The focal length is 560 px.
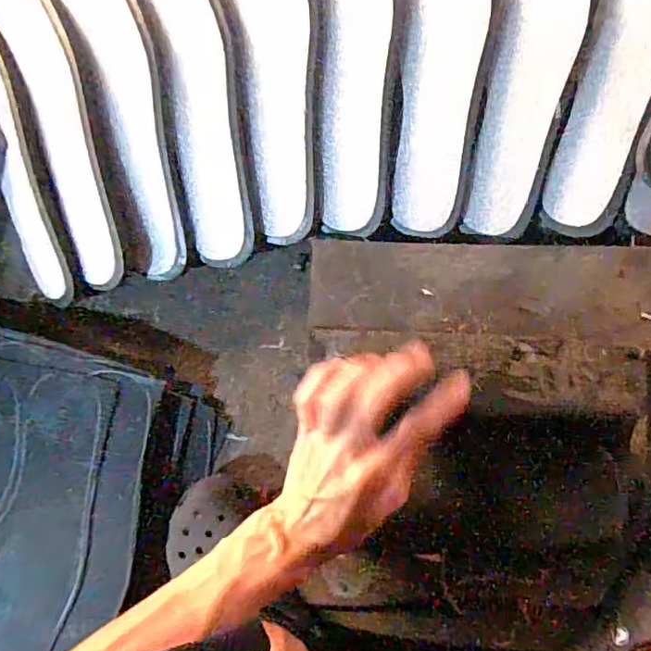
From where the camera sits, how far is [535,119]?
1.465 ft

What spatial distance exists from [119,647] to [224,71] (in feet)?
1.413

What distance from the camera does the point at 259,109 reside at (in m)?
0.488

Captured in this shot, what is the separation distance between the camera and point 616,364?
0.431 m

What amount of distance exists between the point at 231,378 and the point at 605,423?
33.8 centimetres

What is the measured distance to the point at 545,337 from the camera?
0.448 metres

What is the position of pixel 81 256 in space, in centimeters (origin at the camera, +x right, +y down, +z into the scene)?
(-21.7, -6.0, 53.4)

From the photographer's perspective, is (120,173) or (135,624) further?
(120,173)

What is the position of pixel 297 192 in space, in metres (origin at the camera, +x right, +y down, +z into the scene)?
(-0.022, -0.115, 0.496)

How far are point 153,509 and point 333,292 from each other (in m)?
0.256

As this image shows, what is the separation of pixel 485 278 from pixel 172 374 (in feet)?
0.983

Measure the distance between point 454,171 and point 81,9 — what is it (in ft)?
1.110

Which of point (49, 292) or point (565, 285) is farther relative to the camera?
point (49, 292)

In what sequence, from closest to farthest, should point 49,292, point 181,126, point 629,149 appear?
point 629,149 < point 181,126 < point 49,292

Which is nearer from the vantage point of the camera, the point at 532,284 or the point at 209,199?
the point at 532,284

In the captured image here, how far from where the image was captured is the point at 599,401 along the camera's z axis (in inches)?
17.08

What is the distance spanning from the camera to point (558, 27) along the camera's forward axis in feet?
1.415

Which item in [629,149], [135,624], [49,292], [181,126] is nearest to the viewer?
[135,624]

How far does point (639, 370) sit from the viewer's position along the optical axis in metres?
0.424

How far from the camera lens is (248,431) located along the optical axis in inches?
21.13

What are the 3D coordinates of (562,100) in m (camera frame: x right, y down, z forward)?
(0.191, -0.180, 0.440)

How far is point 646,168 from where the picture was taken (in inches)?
16.94

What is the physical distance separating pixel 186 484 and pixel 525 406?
0.316 meters
